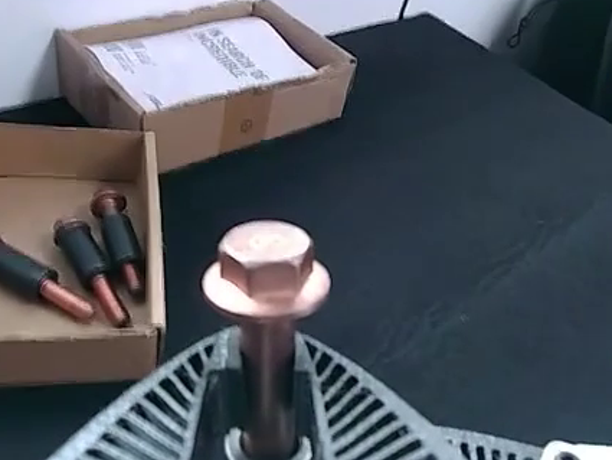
How far away from the viewer does point (457, 185) sit? A rough figure will do.
Answer:
50 cm
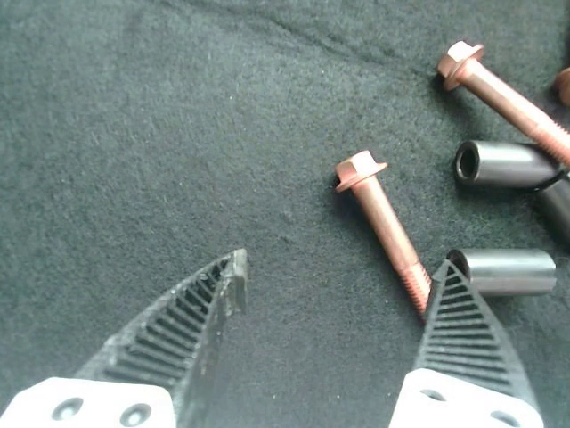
How far away from the viewer does the dark sleeve at (508, 270) sit? A rough figure will do.
Answer:
15 cm
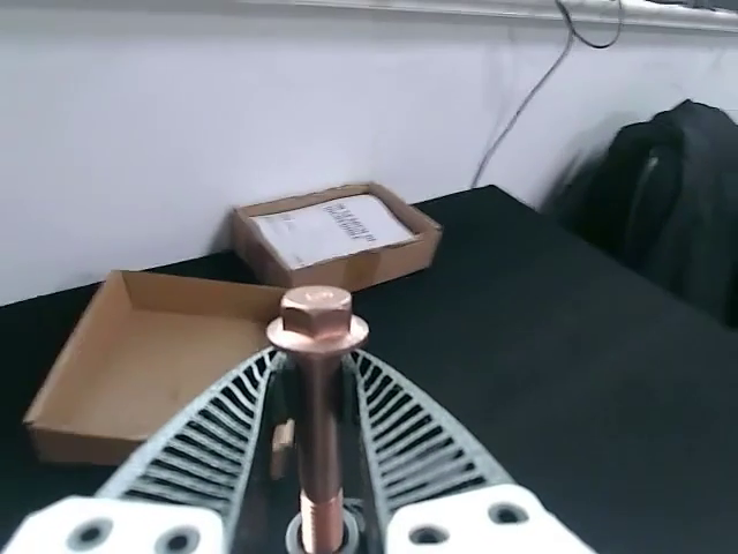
How far away from the viewer does point (480, 49) sit? A rough figure will do.
Answer:
63 cm
